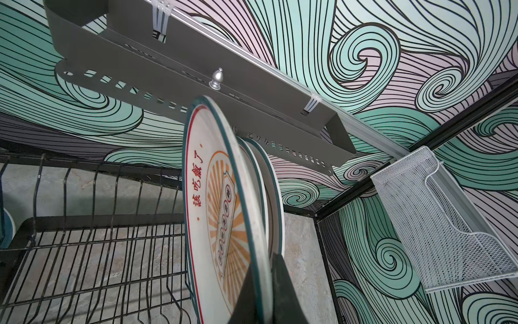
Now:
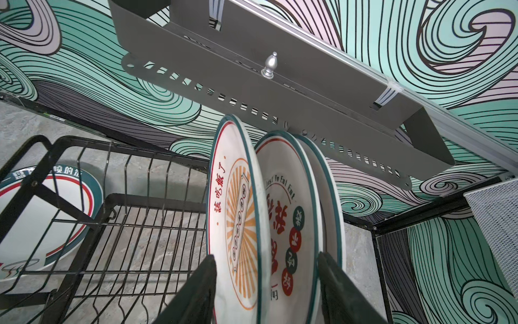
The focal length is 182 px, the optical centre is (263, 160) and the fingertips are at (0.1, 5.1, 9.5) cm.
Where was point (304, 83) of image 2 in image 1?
[246, 93]
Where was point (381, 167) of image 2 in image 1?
[311, 160]
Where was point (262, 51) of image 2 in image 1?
[207, 64]
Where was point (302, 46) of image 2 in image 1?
[243, 62]
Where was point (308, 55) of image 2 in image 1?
[249, 70]
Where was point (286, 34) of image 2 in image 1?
[229, 52]
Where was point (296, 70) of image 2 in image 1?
[238, 81]
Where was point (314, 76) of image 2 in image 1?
[255, 88]
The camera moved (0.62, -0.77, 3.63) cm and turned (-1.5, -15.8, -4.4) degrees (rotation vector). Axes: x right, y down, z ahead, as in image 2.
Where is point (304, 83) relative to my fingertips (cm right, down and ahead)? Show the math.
Same point in image 1: (246, 93)
Lens distortion: small
Corrected for the turn = (246, 93) rotated by (1.5, 15.8, 4.4) degrees = (302, 87)
Shift in y = 87 - 83 = 4 px, too small to triangulate
Depth ≈ 28.9 cm
Right of the camera ≈ 6.5 cm
Down from the camera ≈ -11.3 cm
From the fingertips = (right, down, depth) - fingertips = (6.5, -11.3, 28.9) - (0.1, 5.1, 9.5) = (6.4, -16.4, 19.4) cm
Between the fingers? no
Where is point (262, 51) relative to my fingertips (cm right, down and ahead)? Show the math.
Same point in image 1: (207, 64)
Lens distortion: small
Corrected for the turn = (207, 64) rotated by (1.5, 15.8, 4.4) degrees = (266, 60)
Shift in y = 60 - 51 = 9 px, too small to triangulate
Depth ≈ 26.6 cm
Right of the camera ≈ -0.2 cm
Down from the camera ≈ -14.8 cm
From the fingertips = (right, down, depth) - fingertips = (-0.2, -14.8, 26.6) - (0.1, 5.1, 9.5) = (-0.3, -19.9, 17.1) cm
Between the fingers? no
